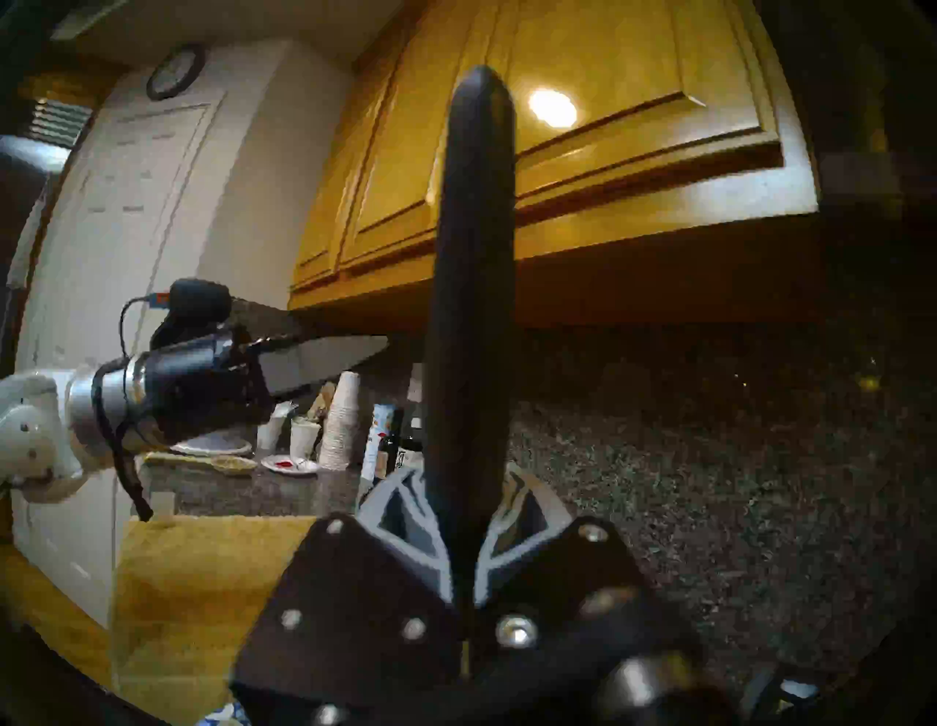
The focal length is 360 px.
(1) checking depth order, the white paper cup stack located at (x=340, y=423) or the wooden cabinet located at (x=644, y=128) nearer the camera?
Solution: wooden cabinet
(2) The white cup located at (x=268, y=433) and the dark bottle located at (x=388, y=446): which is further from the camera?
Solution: white cup
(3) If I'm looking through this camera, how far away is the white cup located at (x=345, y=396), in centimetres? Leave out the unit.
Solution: 104.8
